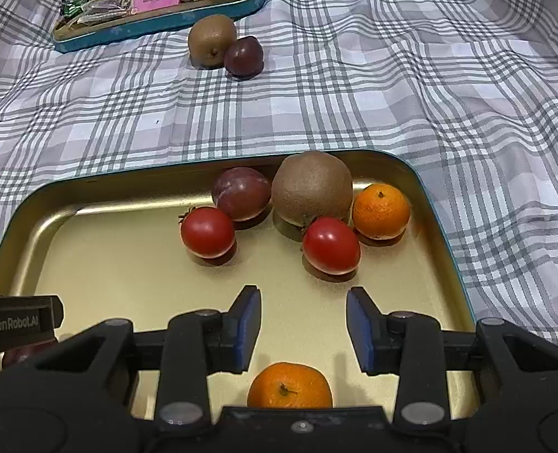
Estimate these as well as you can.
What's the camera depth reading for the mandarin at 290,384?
~18.5 cm
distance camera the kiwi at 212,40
~37.1 cm
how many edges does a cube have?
12 edges
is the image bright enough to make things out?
Yes, the scene is evenly lit and things are easy to make out.
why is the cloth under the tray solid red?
It isn't solid red, it's a white and grey checked cloth.
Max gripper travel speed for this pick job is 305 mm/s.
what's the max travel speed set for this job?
305 mm/s
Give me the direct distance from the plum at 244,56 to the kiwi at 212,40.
~4.2 cm
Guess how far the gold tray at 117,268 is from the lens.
~28.4 cm
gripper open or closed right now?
It's open, with a clear gap between the two fingers.
